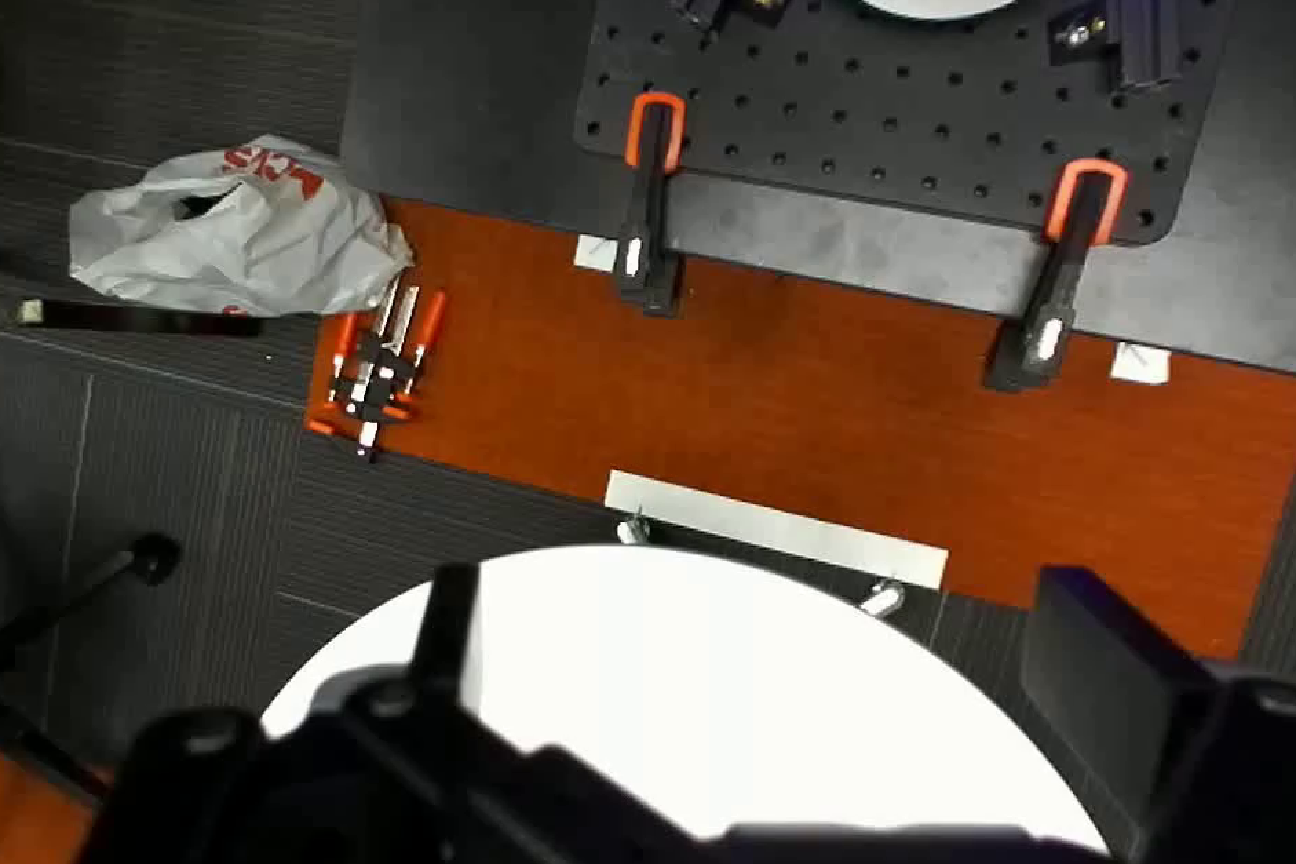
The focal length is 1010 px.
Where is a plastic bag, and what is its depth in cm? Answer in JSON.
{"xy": [245, 232], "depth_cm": 114.9}
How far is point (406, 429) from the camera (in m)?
1.46
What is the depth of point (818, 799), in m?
0.59
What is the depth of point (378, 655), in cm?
63.8
